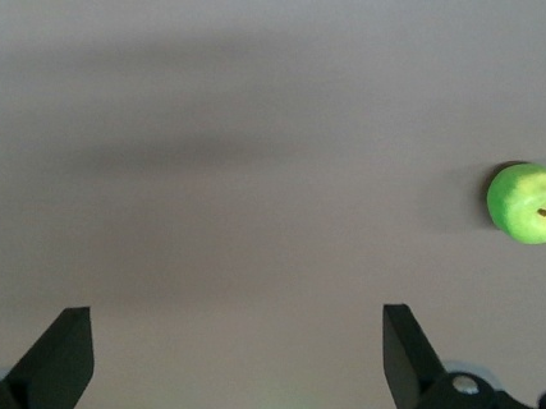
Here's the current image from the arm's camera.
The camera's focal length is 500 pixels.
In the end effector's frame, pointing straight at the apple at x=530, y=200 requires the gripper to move down.
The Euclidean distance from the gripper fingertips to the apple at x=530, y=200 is 0.418 meters.
